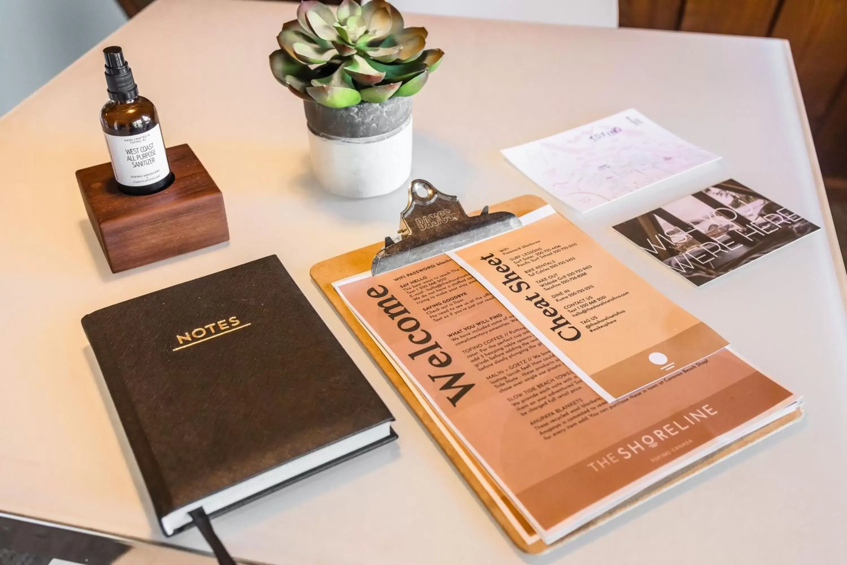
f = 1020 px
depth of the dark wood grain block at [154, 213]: 824 mm
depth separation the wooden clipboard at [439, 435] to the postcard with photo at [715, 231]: 182 mm
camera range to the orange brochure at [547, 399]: 727 mm
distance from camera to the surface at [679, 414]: 714 mm
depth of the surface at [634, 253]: 872 mm
